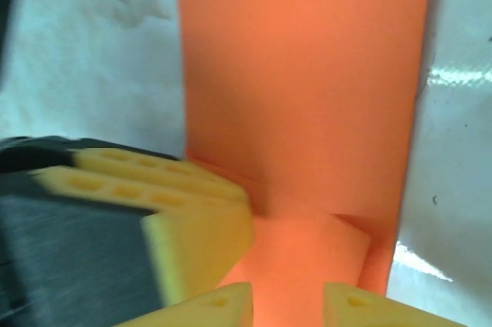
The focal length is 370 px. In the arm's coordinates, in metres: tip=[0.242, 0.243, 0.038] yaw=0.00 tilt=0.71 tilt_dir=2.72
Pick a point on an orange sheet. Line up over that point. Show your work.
Orange sheet: at (303, 19)
Spot straight below the gripper: (348, 257)
Offset right in the picture ≈ -0.016 m
Offset up in the picture ≈ 0.073 m
Picture right, in the arm's axes = (cos(yaw), sin(yaw)) = (cos(0.00), sin(0.00)) = (1.000, 0.000)
Picture up, in the arm's axes = (-sin(yaw), cos(yaw)) = (0.000, 1.000)
Move = offset right × picture right + offset up × picture up = -0.016 × (1.000, 0.000) + 0.073 × (0.000, 1.000) = (-0.016, 0.073) m
Goal = tip + move = (0.242, 0.243) + (-0.016, 0.073) = (0.226, 0.316) m
Distance to move = √((-0.016)² + 0.073²) = 0.075 m
Lined up to begin with (within 0.02 m)? 0.075 ≥ 0.02, so no
